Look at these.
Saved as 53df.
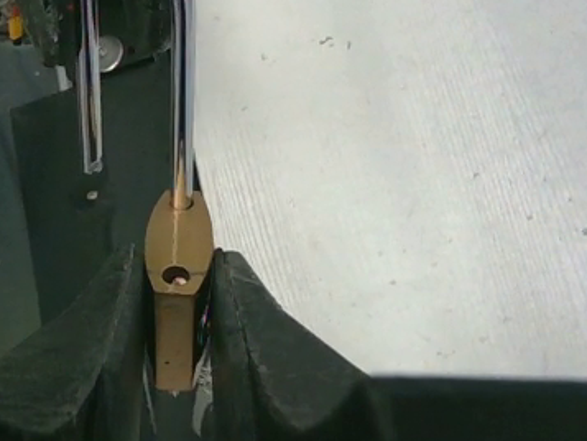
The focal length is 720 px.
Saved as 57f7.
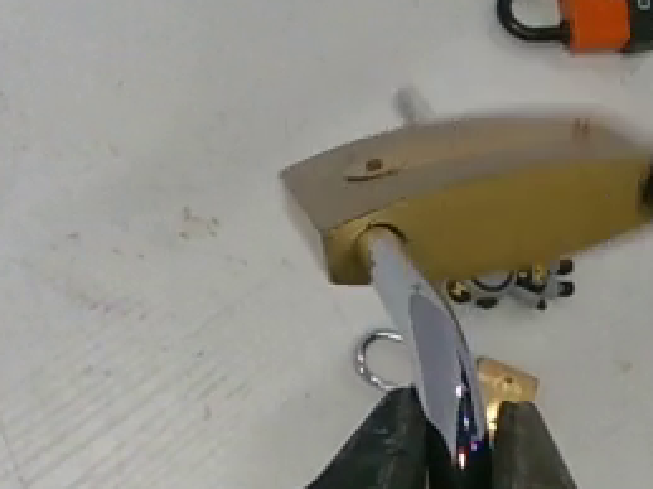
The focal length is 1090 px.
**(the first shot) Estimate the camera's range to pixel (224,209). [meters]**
0.486 metres

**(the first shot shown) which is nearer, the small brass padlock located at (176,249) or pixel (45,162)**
The small brass padlock located at (176,249)

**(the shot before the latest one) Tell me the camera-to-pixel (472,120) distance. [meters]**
0.466 metres

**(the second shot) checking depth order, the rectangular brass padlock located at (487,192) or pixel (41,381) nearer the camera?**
The rectangular brass padlock located at (487,192)

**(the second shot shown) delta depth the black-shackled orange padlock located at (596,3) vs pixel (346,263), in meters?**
0.297 metres

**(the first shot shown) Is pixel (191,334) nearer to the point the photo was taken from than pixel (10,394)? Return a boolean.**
False

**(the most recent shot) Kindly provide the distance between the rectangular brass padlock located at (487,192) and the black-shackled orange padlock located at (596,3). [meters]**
0.327 metres

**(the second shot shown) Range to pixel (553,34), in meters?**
0.477 metres

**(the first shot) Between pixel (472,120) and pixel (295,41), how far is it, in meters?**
0.129 metres

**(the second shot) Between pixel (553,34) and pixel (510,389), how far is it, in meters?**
0.159 metres

